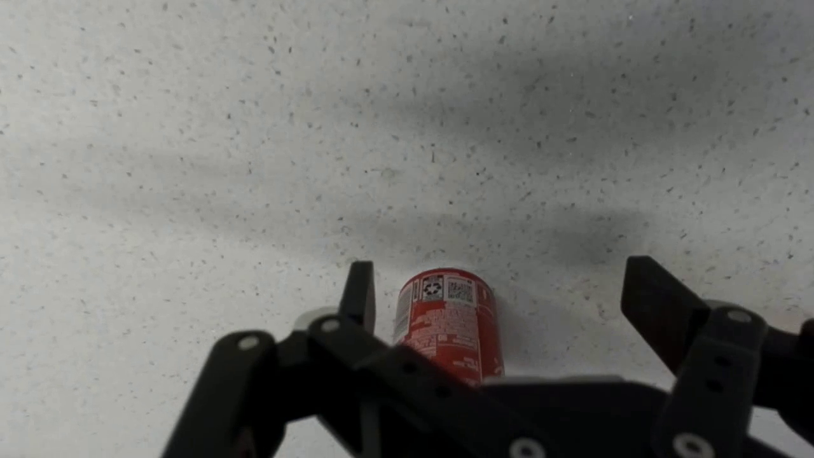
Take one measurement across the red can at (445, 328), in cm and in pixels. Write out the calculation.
True span ≈ 5.4 cm
Edges: (394, 335), (497, 321)
Apparent span = √((497 − 394)² + (335 − 321)²) = 104 px
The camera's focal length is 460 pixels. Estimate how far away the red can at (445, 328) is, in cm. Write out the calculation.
Depth = focal length × true span ÷ apparent span = 460 × 5.4 ÷ 104 = 23.9 cm
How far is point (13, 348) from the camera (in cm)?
32.2
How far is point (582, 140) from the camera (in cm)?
21.7
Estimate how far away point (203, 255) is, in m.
0.267
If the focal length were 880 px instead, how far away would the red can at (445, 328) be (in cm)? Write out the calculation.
Depth = focal length × true span ÷ apparent span = 880 × 5.4 ÷ 104 = 45.7 cm
